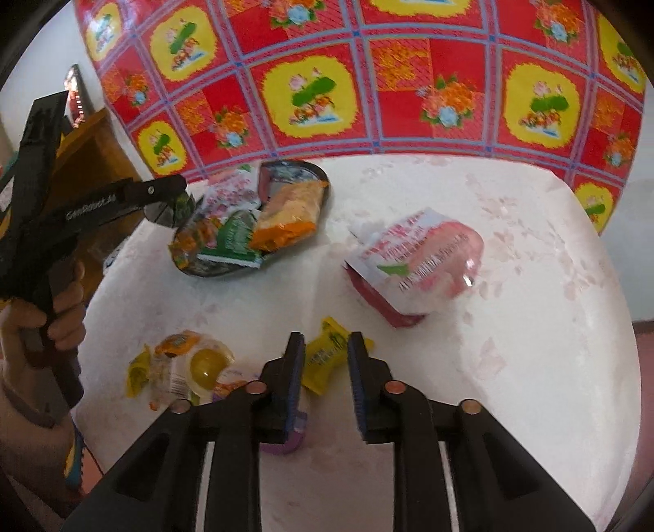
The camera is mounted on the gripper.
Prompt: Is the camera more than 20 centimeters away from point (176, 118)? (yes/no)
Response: yes

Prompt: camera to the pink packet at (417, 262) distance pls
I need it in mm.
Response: approximately 124 millimeters

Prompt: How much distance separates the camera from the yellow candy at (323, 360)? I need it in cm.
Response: approximately 13.2 centimeters

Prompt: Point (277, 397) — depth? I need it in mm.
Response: approximately 74 millimeters

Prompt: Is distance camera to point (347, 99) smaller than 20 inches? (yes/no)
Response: yes

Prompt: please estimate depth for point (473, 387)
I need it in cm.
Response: approximately 10.9 centimeters

